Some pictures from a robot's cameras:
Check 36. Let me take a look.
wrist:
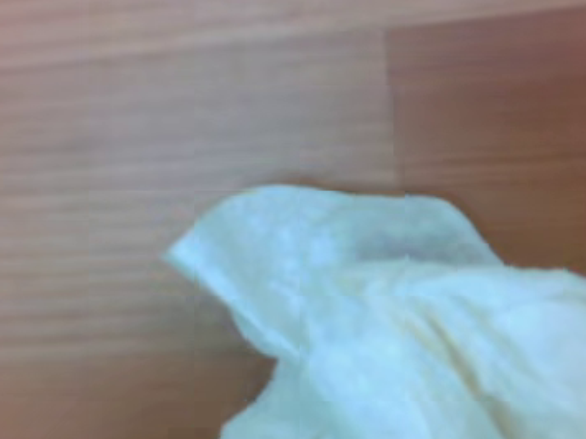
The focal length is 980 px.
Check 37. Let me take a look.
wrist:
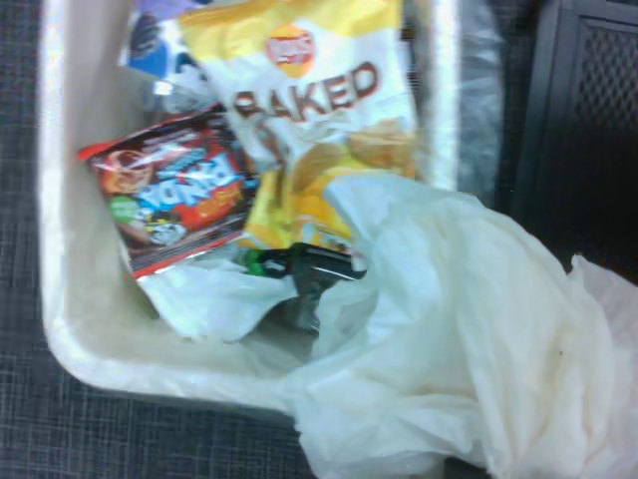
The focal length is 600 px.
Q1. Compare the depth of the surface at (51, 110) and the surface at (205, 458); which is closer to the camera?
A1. The surface at (51, 110)

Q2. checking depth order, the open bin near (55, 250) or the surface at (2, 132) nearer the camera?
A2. The open bin near (55, 250)

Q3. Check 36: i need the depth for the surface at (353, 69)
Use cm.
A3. 23.5 cm

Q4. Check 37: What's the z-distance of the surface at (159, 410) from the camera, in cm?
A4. 43.2 cm

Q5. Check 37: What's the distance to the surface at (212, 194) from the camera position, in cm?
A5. 37.8 cm

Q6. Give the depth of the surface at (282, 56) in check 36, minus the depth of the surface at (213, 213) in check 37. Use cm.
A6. -14.3 cm

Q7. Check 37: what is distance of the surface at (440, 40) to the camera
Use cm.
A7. 35.4 cm

